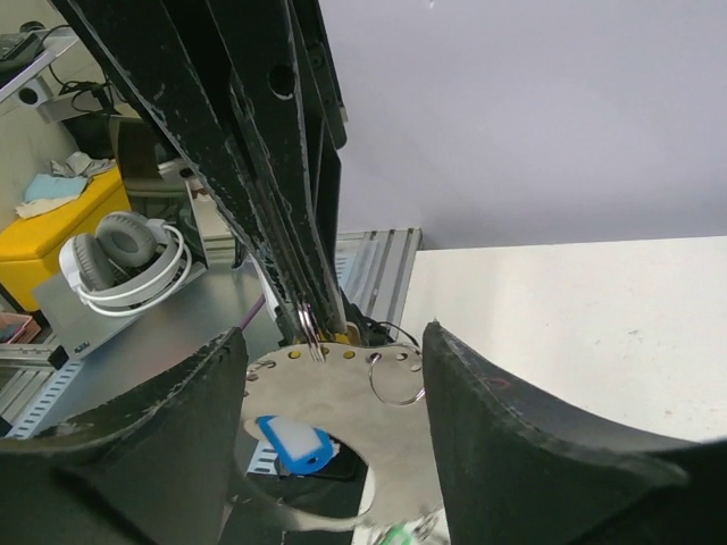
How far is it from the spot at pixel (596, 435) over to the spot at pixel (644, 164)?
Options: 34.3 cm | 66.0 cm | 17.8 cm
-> 66.0 cm
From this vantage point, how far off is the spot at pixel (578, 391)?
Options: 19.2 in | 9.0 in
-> 19.2 in
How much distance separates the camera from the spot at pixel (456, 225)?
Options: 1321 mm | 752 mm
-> 752 mm
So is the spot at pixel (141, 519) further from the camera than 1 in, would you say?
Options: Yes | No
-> Yes
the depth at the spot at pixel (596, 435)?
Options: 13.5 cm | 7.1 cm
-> 7.1 cm
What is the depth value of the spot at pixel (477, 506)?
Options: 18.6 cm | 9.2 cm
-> 9.2 cm
